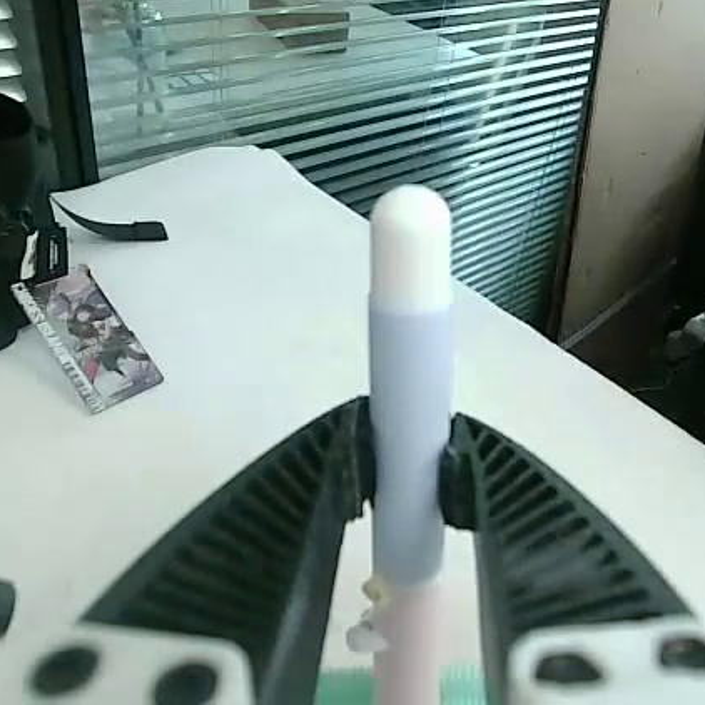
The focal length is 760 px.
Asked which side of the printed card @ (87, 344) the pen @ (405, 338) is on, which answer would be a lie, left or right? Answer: Left.
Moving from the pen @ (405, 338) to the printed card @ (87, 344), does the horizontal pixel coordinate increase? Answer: No.
